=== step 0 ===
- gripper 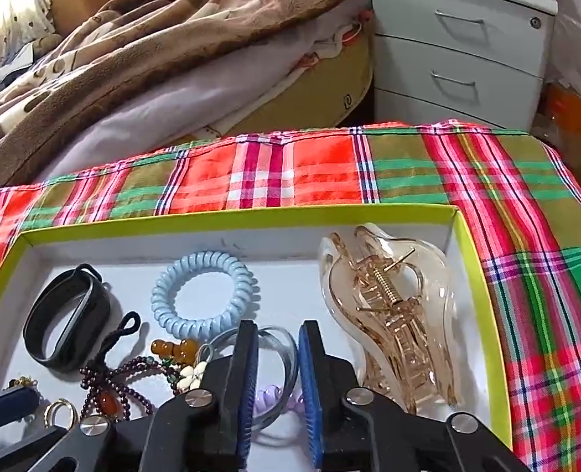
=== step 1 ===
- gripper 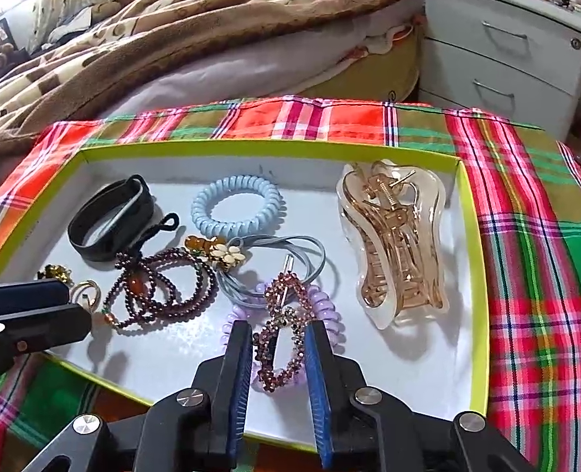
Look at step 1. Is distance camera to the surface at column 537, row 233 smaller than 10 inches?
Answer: Yes
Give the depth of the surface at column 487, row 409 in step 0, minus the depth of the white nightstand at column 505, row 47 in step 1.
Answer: -16.5 inches
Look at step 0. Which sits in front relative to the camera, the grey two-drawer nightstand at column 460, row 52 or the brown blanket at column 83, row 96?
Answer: The brown blanket
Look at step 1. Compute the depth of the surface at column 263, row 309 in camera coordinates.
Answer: About 6.0 inches
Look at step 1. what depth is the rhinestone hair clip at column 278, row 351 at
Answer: About 5.4 inches
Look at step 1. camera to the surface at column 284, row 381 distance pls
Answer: About 5.0 inches
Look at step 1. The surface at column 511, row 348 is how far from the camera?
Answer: About 5.1 inches
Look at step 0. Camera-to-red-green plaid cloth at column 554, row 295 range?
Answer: About 5.4 inches
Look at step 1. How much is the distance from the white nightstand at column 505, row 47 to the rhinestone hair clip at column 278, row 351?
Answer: About 28.9 inches
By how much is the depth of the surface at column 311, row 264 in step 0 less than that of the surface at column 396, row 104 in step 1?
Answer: 3.4 inches
